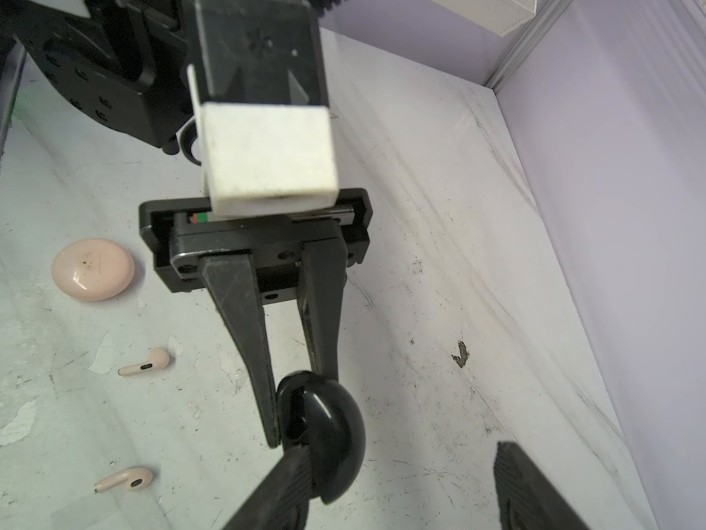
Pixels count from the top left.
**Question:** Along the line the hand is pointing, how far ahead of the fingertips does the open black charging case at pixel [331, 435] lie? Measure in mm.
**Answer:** 25

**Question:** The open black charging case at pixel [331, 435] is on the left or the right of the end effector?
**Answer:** left

